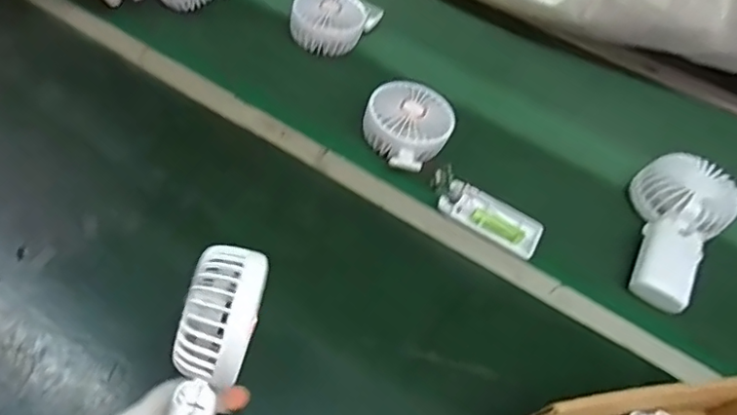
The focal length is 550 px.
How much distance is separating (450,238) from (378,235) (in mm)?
73

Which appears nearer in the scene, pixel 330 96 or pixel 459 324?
pixel 459 324

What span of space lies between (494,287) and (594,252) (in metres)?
0.221

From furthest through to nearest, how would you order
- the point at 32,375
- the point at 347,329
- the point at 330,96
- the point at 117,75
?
the point at 330,96
the point at 117,75
the point at 347,329
the point at 32,375

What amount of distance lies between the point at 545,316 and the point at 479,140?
0.277 meters

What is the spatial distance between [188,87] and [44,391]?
33.2 cm

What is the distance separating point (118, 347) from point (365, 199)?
25.8cm

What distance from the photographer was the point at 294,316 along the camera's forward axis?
0.433 meters

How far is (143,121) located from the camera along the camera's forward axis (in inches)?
19.91

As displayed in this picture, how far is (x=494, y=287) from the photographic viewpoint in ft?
1.688

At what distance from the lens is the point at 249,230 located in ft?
1.455

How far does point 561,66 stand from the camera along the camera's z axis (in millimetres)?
831

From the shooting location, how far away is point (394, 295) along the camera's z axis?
18.61 inches

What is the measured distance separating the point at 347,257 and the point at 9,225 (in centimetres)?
29.0

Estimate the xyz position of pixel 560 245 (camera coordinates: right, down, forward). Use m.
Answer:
(0.216, 0.044, 0.702)

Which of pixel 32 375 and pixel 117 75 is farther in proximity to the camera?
pixel 117 75

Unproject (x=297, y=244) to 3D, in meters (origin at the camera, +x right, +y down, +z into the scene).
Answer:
(-0.061, 0.030, 0.458)

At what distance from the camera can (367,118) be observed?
0.572 meters

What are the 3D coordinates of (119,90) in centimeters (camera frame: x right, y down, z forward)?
(-25.2, -11.9, 51.6)

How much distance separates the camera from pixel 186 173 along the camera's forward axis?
484 millimetres

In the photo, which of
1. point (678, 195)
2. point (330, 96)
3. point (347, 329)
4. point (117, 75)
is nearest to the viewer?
point (347, 329)

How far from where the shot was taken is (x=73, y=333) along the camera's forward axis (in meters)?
0.387
